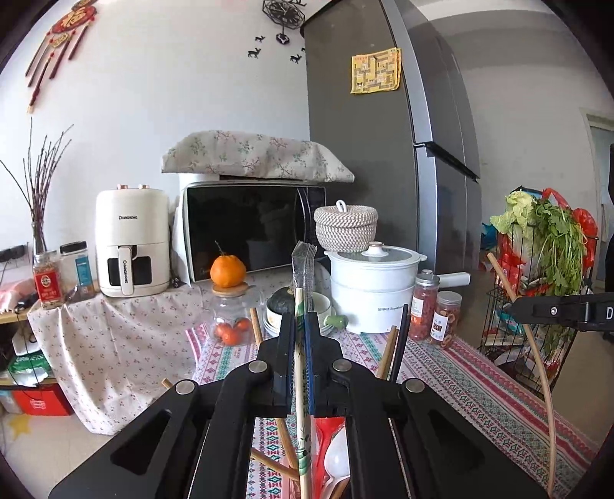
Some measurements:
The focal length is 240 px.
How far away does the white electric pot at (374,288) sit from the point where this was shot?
49.1 centimetres
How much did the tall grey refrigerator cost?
The photo can't tell us what the refrigerator cost.
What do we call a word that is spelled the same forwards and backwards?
A word spelled the same in both directions is called a palindrome.
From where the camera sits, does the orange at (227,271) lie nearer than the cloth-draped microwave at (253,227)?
Yes
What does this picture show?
It shows a home kitchen area seen past a black gripper, with a white air fryer, a cloth-draped microwave, a white pot, jars and fruit on cloth-covered tables, beside a grey refrigerator and a rack of leafy vegetables.
